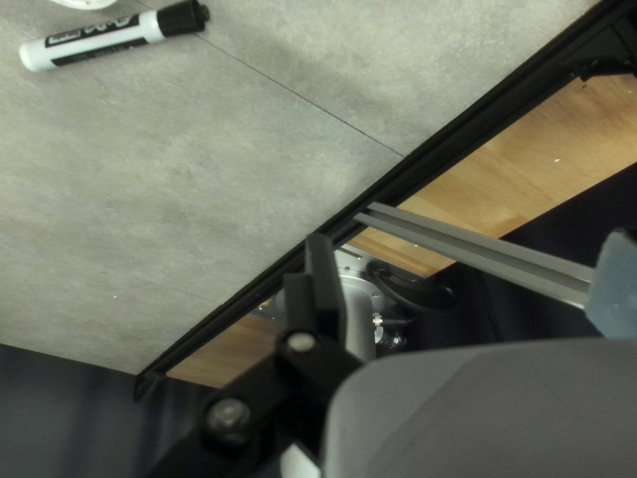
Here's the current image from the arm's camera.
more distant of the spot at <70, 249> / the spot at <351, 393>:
The spot at <70, 249>.
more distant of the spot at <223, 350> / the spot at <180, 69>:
The spot at <223, 350>.
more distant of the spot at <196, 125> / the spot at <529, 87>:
The spot at <196, 125>.
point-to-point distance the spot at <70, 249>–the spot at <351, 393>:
48.8 centimetres.
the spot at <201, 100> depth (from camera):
33.0 centimetres.
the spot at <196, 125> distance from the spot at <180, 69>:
4.7 centimetres.
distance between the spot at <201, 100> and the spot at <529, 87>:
21.0 centimetres.
